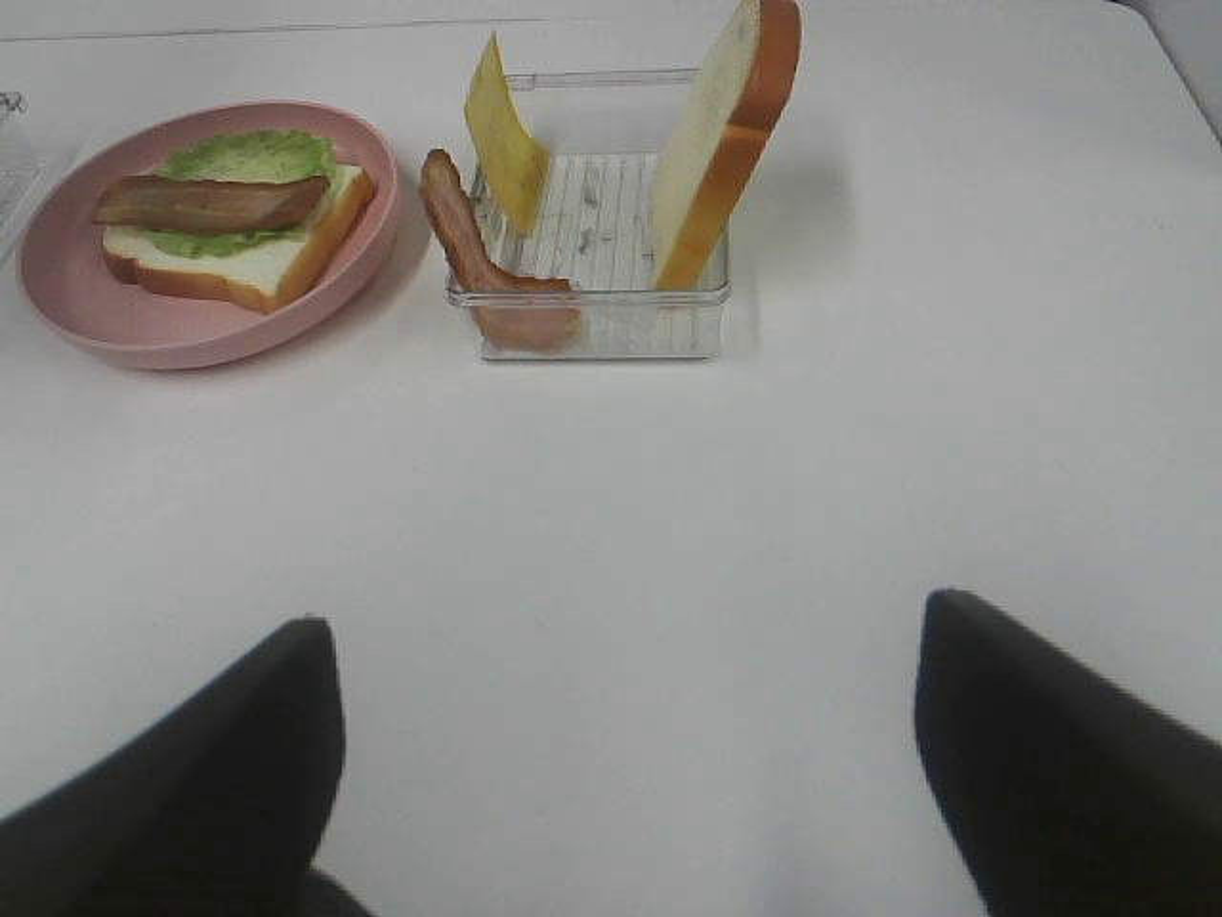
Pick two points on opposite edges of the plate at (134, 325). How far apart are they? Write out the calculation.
True span: about 20.0 cm
Opposite edges: (27, 294), (398, 180)
Span in pixels = sqrt((398 - 27)^2 + (294 - 180)^2) = 388 px
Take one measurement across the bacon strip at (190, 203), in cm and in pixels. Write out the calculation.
True span: about 12.3 cm
Opposite edges: (98, 203), (316, 205)
Span in pixels = sqrt((316 - 98)^2 + (205 - 203)^2) = 218 px
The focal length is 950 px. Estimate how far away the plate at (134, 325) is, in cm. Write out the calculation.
Depth = focal length * true span / span in pixels = 950 * 20.0 / 388 = 49.0 cm
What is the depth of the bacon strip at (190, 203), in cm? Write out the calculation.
Depth = focal length * true span / span in pixels = 950 * 12.3 / 218 = 53.6 cm
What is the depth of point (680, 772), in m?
0.34
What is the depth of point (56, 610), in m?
0.41
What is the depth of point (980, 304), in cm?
48.3
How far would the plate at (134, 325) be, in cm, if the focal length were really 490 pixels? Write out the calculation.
Depth = focal length * true span / span in pixels = 490 * 20.0 / 388 = 25.3 cm
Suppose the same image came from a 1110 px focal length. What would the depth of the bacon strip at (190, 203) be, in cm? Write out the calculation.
Depth = focal length * true span / span in pixels = 1110 * 12.3 / 218 = 62.6 cm
